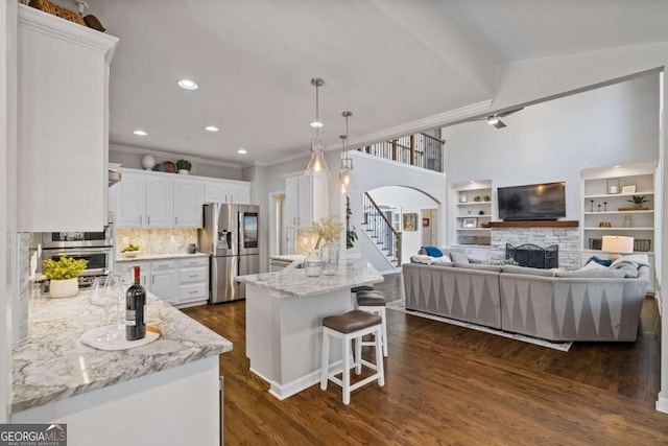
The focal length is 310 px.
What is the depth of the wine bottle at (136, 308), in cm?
139.6
